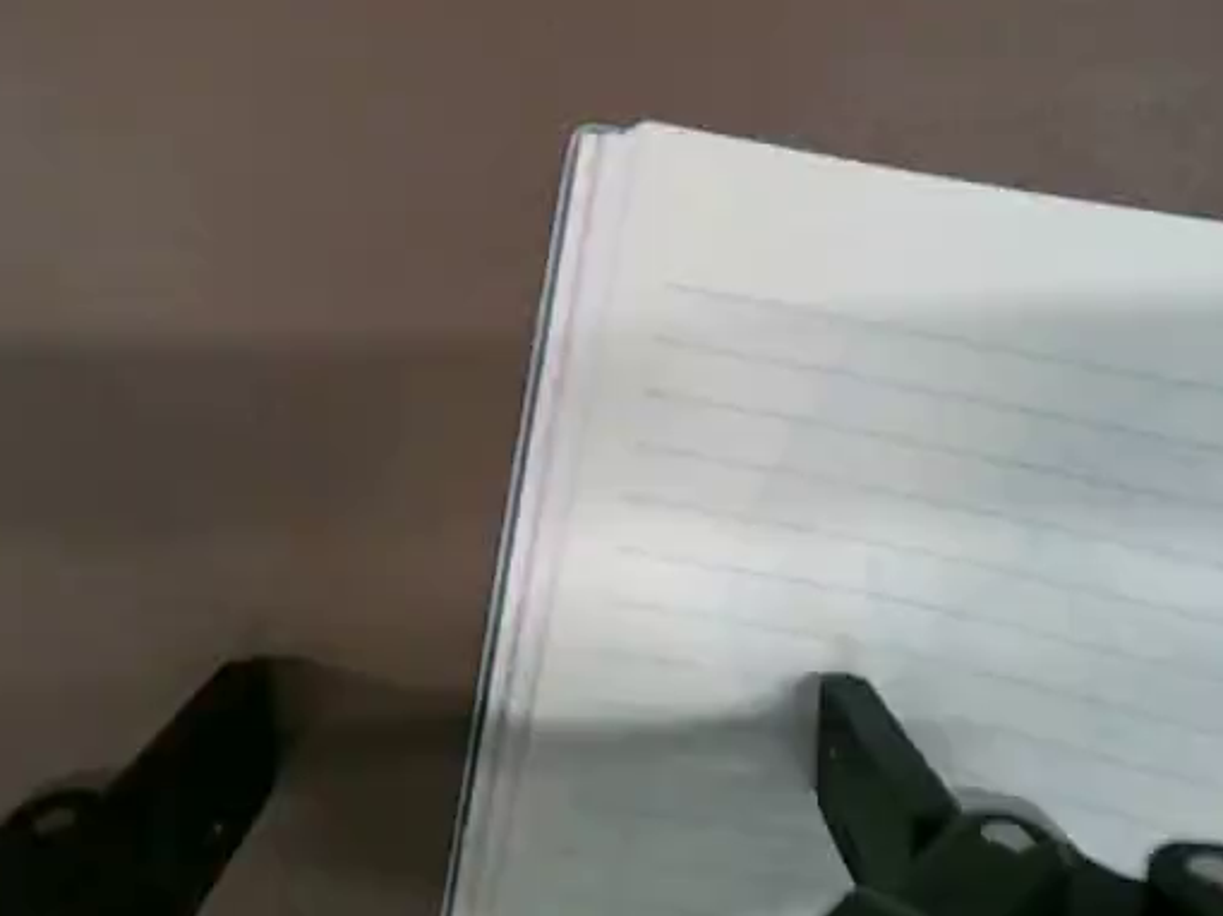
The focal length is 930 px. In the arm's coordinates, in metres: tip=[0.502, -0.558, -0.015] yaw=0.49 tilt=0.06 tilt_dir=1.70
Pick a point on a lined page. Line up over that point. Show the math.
Lined page: at (981, 437)
Going straight down, the gripper lands at: (552, 679)
Gap right in the picture ~ 0.064 m
Gap up in the picture ~ 0.043 m
Picture right, in the arm's axes = (cos(yaw), sin(yaw)) = (cos(0.49), sin(0.49)) = (0.882, 0.471)
Picture up, in the arm's axes = (-sin(yaw), cos(yaw)) = (-0.471, 0.882)
Move = gap right * picture right + gap up * picture up = 0.064 * (0.882, 0.471) + 0.043 * (-0.471, 0.882) = (0.036, 0.068) m
Target = tip + move = (0.502, -0.558) + (0.036, 0.068) = (0.538, -0.490) m
Distance to move = sqrt(0.036**2 + 0.068**2) = 0.077 m
Lined up to begin with (within 0.02 m)? 0.077 >= 0.02, so no
